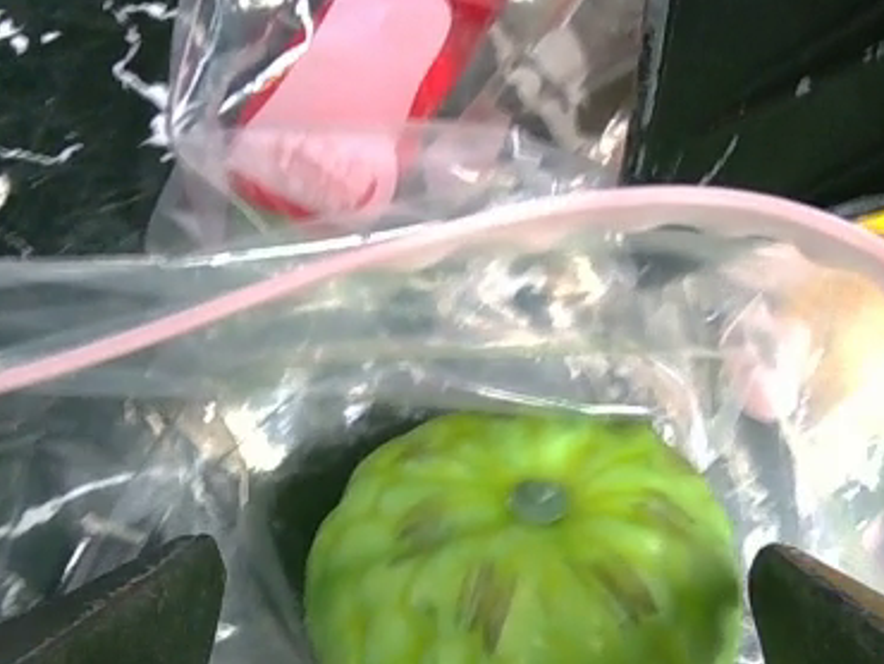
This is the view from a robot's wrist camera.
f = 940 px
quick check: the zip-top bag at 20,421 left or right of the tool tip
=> left
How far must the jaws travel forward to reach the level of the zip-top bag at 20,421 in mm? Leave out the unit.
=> 31
